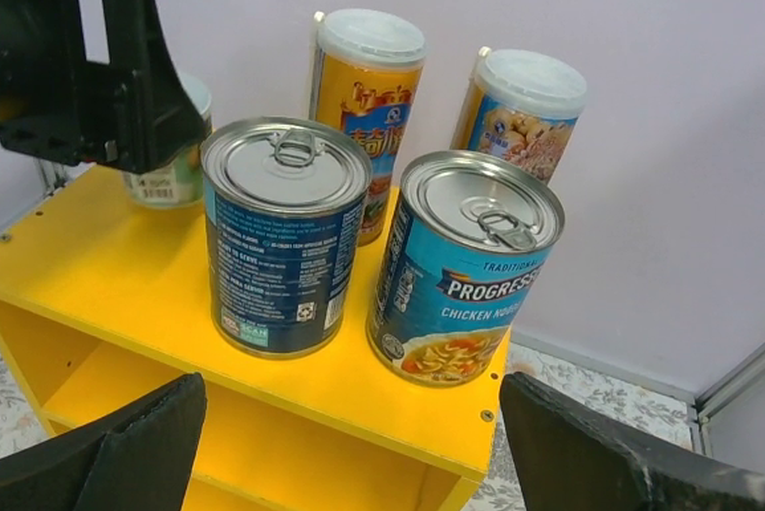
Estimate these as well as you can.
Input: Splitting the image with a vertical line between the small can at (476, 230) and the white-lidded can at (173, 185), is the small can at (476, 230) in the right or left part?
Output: right
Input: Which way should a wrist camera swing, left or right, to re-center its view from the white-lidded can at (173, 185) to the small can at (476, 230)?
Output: right
